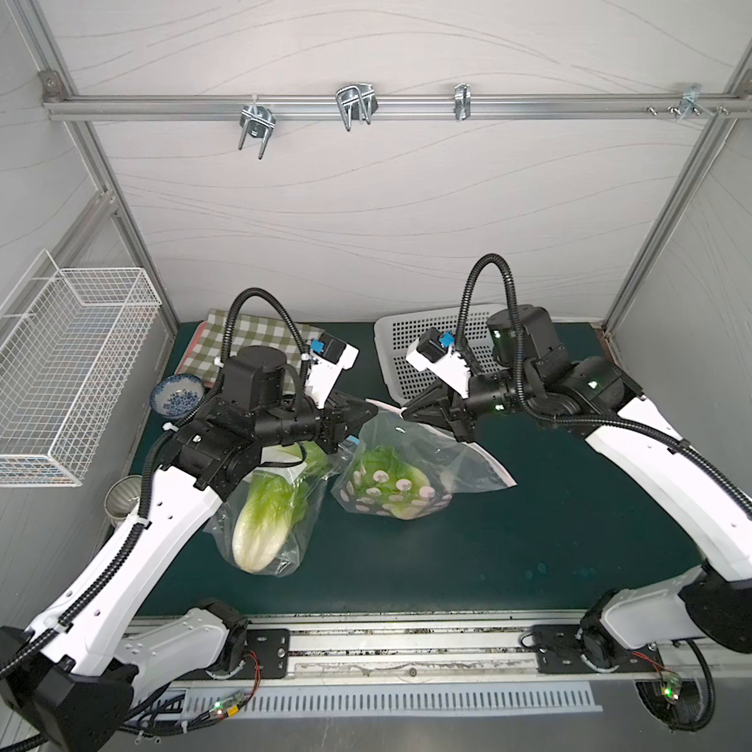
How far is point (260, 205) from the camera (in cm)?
99.5
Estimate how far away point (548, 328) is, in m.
0.516
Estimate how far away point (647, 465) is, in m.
0.450
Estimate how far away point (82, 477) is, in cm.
60.6
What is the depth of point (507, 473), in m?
0.672
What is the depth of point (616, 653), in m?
0.654
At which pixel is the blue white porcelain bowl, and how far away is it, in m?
(179, 400), 1.067 m
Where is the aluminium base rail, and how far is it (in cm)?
(357, 647), 76.4 cm
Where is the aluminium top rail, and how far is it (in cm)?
(385, 104), 79.3 cm
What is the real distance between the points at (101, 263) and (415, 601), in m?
0.912
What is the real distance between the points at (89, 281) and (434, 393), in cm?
62.5
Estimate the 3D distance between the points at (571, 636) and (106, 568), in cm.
71.8
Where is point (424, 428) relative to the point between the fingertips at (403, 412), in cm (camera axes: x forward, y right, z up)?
-0.1, 2.9, -2.3
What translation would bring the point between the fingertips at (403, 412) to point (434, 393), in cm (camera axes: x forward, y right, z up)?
-5.4, 3.7, 3.0
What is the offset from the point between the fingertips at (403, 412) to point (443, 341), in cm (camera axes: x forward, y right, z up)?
-10.0, 4.2, 9.5
